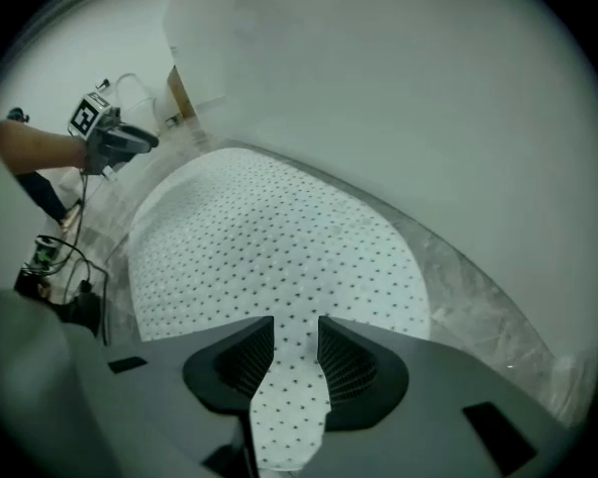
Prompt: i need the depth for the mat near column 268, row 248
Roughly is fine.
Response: 20 cm

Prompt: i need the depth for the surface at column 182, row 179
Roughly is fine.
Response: 34 cm

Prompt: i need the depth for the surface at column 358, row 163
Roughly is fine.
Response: 22 cm

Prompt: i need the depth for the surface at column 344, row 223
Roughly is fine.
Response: 21 cm

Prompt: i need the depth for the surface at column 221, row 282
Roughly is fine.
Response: 18 cm

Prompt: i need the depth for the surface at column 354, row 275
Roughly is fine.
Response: 17 cm

